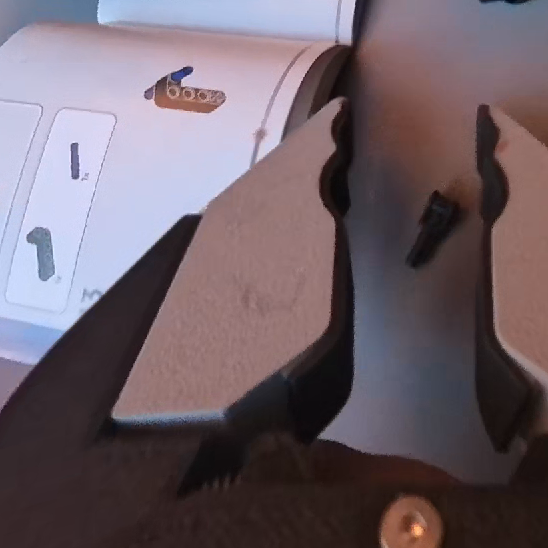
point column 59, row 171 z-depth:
16.6 centimetres
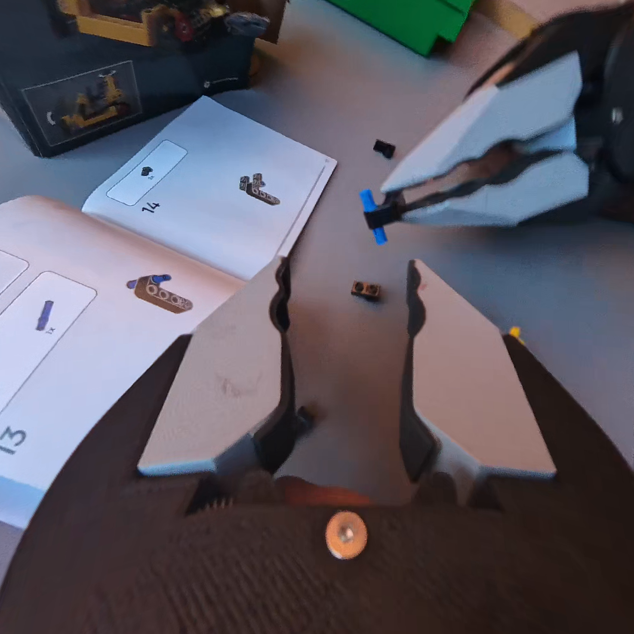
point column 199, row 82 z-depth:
22.4 centimetres
